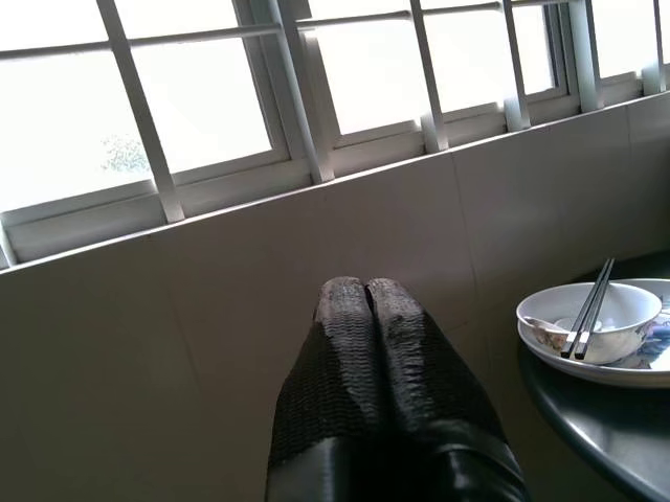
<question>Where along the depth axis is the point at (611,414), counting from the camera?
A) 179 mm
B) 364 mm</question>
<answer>B</answer>
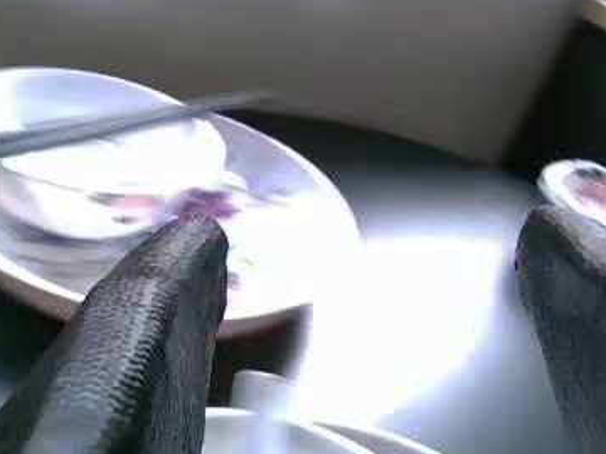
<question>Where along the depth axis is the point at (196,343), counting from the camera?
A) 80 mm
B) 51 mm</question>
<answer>A</answer>
